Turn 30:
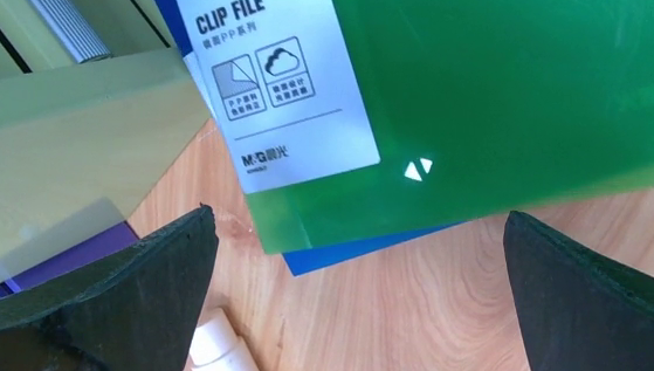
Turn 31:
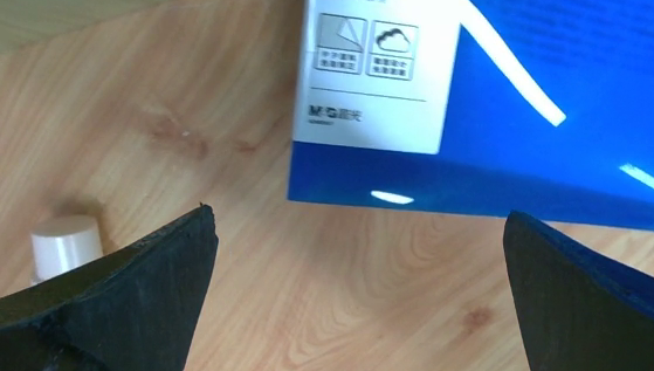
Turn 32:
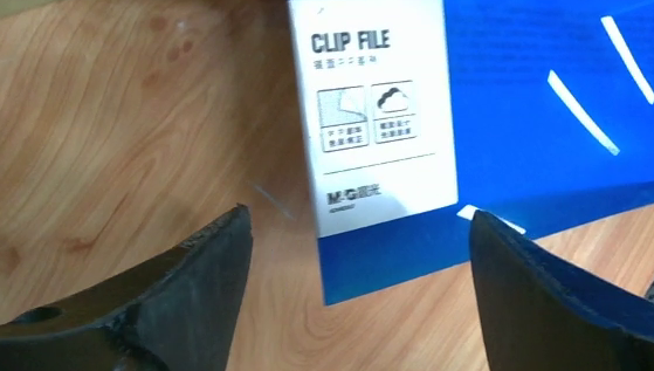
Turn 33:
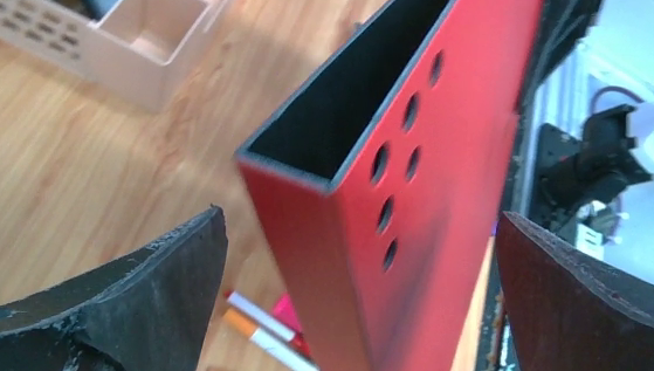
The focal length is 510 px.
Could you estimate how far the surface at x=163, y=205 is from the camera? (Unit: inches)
Around 18.8 inches.
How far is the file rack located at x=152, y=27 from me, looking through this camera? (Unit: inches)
Around 20.4 inches.
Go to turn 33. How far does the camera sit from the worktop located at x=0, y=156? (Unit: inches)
Around 17.6 inches.
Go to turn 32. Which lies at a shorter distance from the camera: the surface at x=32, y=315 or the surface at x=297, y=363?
The surface at x=32, y=315.
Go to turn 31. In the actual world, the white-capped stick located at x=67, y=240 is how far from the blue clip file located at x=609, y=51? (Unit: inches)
Around 9.0 inches.
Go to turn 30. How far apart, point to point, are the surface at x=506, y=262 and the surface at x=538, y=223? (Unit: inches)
Around 0.8 inches.
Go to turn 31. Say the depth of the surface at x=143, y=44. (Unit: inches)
Around 8.4 inches.
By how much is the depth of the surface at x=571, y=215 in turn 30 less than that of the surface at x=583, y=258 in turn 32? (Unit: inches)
3.0 inches.
